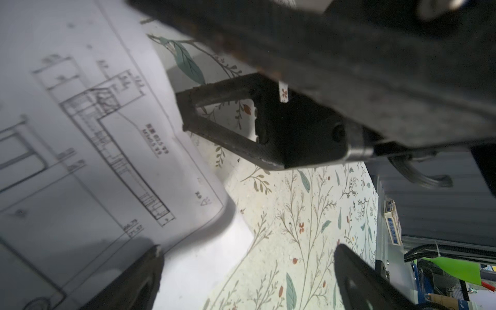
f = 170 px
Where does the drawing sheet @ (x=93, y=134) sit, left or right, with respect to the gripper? left
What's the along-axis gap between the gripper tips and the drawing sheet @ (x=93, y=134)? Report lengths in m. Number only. 0.015
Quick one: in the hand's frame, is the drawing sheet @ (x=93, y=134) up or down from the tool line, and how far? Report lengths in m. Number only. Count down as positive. -0.060
